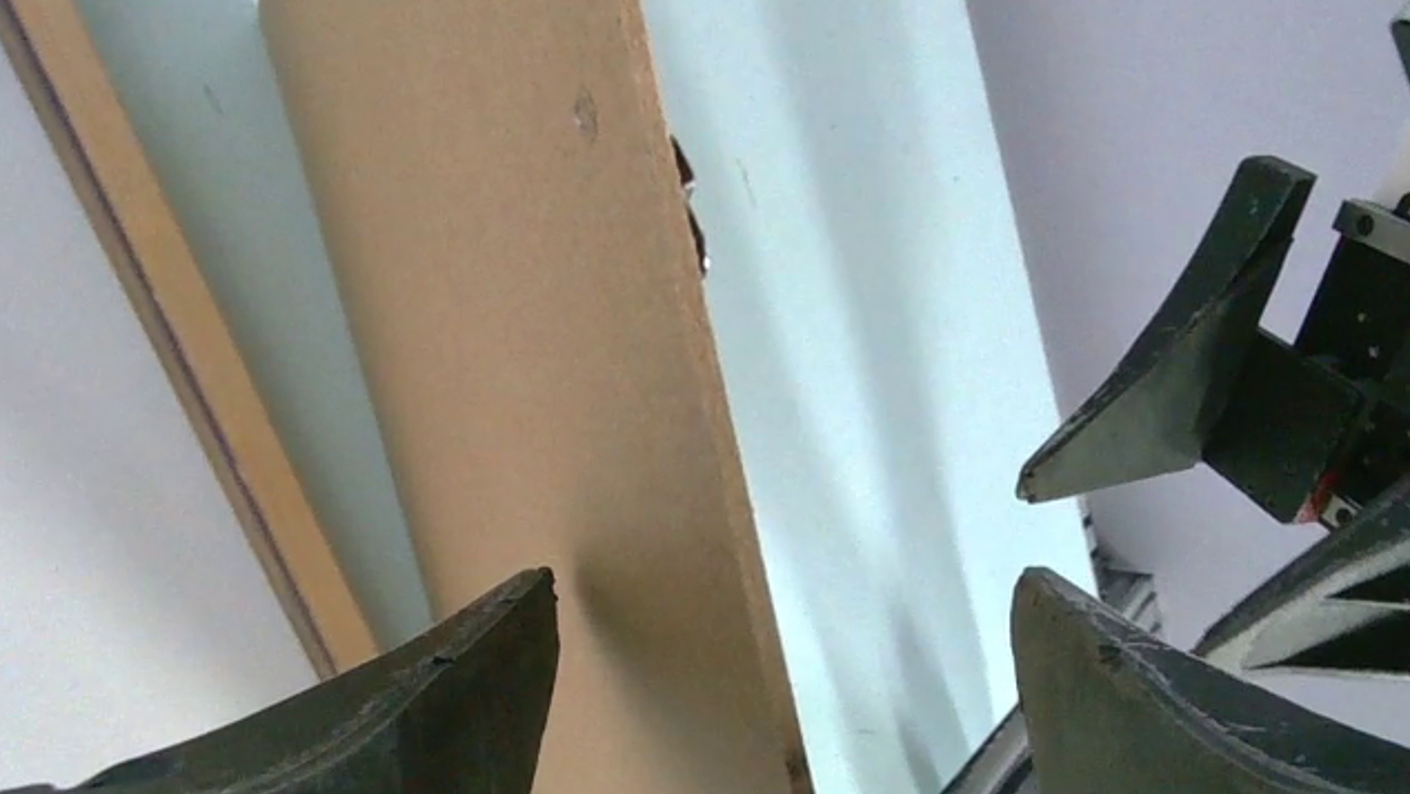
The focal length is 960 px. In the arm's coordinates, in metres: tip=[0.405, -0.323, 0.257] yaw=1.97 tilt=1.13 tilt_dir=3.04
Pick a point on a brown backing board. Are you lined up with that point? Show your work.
Brown backing board: at (34, 1)
Spot straight below the gripper: (280, 553)
Error right in the picture ~ -0.069 m
Error up in the picture ~ 0.157 m
Picture right, in the arm's axes = (cos(yaw), sin(yaw)) = (cos(1.97), sin(1.97)) = (-0.389, 0.921)
Picture up, in the arm's axes = (-sin(yaw), cos(yaw)) = (-0.921, -0.389)
Move = error right * picture right + error up * picture up = -0.069 * (-0.389, 0.921) + 0.157 * (-0.921, -0.389) = (-0.118, -0.125) m
Target = tip + move = (0.405, -0.323) + (-0.118, -0.125) = (0.287, -0.448) m
Distance to move = sqrt((-0.118)**2 + (-0.125)**2) = 0.172 m
Lined up (within 0.02 m)? 0.172 >= 0.02, so no
